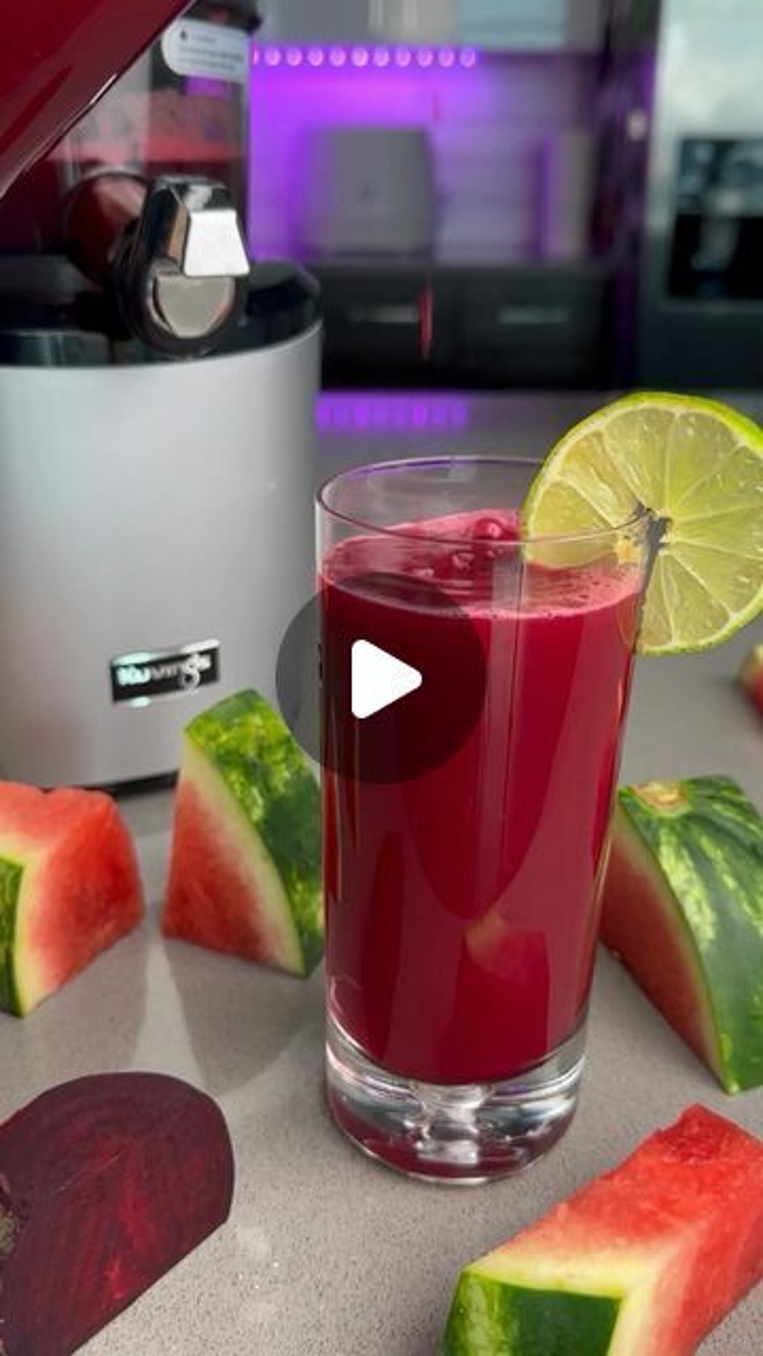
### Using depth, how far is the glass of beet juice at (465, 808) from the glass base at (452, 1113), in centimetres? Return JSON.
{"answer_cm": 7.1}

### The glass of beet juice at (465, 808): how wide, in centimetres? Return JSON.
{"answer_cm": 6.1}

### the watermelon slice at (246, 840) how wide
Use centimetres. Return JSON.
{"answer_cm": 3.6}

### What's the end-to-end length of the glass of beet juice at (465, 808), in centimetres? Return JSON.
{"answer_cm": 15.4}

